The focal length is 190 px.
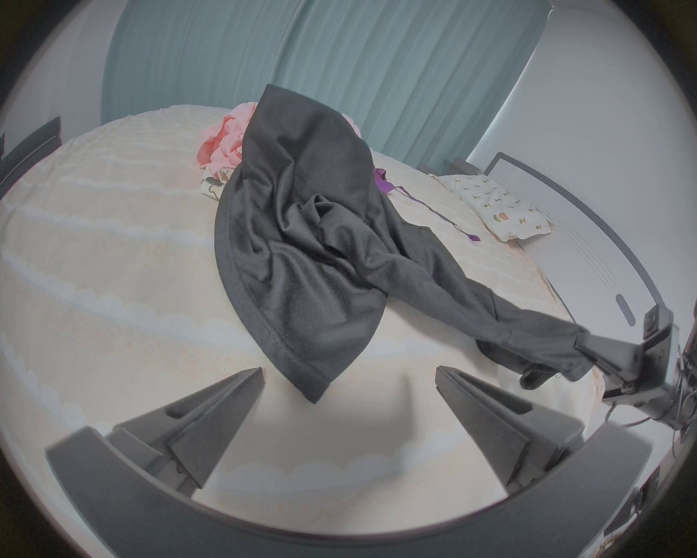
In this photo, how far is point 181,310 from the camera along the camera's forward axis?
3.73 inches

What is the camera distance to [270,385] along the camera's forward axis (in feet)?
0.30

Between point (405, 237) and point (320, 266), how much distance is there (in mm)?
115

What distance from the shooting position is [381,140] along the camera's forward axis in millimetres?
1207

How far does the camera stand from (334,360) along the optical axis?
11.3 centimetres

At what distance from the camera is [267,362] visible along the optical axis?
3.92 inches

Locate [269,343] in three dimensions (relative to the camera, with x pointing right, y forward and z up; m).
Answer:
(-0.047, 0.105, -0.039)

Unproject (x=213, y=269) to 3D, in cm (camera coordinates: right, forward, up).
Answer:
(-10.1, 12.3, 0.7)

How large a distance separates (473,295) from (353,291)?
12.4cm

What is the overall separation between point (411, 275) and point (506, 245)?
37.70 inches

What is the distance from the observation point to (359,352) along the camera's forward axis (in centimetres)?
12.7

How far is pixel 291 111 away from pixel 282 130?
0.02 m

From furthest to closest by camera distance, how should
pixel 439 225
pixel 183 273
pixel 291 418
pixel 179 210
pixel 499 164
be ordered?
pixel 499 164 > pixel 439 225 > pixel 179 210 > pixel 183 273 > pixel 291 418

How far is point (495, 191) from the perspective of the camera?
87.7 centimetres

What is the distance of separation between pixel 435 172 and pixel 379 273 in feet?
5.60

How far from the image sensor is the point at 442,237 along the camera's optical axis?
358 millimetres

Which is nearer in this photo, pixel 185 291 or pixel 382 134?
pixel 185 291

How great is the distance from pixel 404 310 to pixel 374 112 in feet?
4.86

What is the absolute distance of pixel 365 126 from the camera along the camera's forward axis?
111.9cm

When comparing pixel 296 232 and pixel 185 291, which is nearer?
pixel 185 291

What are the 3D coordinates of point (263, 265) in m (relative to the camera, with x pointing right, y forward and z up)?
(-0.065, 0.138, 0.010)

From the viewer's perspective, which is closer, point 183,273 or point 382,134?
point 183,273

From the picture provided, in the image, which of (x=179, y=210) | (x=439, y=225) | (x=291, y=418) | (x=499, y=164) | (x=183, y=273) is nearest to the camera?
(x=291, y=418)
